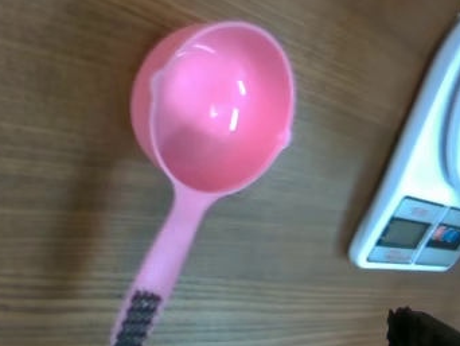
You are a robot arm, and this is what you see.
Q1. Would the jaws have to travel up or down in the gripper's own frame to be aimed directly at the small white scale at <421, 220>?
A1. down

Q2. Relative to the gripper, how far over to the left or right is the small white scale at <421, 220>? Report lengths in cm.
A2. right 16.8 centimetres

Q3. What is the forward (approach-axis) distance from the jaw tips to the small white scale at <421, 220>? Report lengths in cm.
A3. 20.7 centimetres

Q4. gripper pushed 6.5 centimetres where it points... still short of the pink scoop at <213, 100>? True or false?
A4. true

